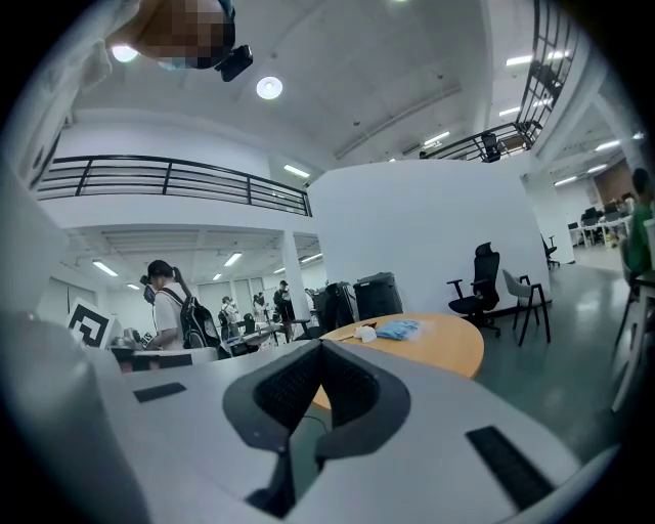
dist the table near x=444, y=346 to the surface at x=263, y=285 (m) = 6.36
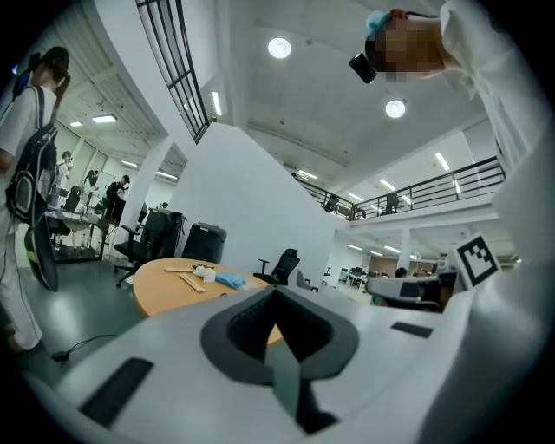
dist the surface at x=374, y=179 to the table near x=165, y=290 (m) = 7.96
